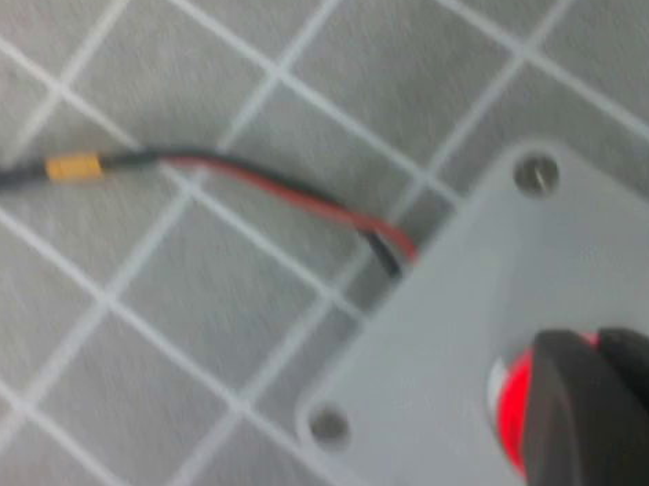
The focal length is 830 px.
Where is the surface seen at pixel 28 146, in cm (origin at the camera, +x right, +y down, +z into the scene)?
(-8.5, -2.8, 23.5)

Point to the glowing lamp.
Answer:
(511, 406)

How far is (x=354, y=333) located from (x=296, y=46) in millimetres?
79

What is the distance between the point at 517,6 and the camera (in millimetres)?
216

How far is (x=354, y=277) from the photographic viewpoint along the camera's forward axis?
221mm

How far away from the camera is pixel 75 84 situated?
9.17 inches

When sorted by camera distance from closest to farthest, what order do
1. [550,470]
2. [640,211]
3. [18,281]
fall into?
[550,470], [640,211], [18,281]

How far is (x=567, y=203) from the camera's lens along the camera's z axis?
0.501 feet

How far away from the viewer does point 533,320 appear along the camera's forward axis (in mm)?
153

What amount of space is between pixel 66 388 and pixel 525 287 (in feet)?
0.456

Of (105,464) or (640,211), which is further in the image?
(105,464)

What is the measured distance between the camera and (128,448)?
230 millimetres

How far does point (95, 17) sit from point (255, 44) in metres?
0.047

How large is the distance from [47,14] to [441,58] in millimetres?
112

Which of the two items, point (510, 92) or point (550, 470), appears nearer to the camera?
point (550, 470)

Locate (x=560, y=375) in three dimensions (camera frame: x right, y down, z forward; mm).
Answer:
(28, 16, 102)

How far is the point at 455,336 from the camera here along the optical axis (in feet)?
0.505

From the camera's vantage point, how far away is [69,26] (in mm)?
233
